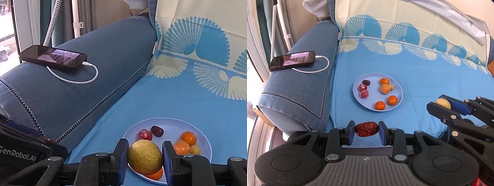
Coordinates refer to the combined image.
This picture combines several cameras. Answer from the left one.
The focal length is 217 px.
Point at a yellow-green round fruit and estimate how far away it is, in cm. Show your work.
Location: (145, 157)
Edge pixels: (145, 139), (145, 175)
Size in pixels = 175 - 139 = 36 px
True size ≈ 2.3 cm
Distance = focal length * true size / size in pixels = 217 * 2.3 / 36 = 13.9 cm
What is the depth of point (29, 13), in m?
1.033
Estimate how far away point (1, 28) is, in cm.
197.6
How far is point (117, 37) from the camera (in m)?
0.666
